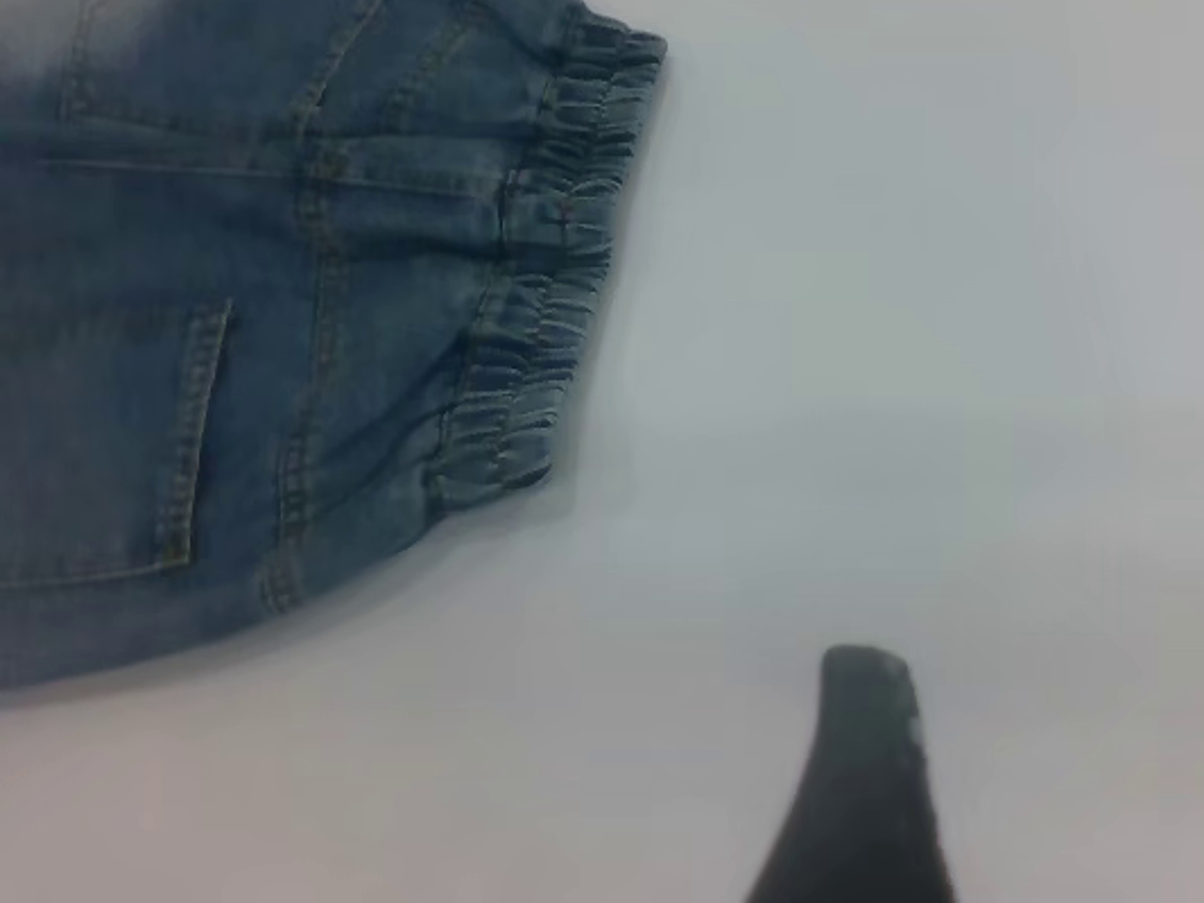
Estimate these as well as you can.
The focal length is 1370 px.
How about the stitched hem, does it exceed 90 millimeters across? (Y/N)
N
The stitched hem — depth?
Maybe 510 millimeters.
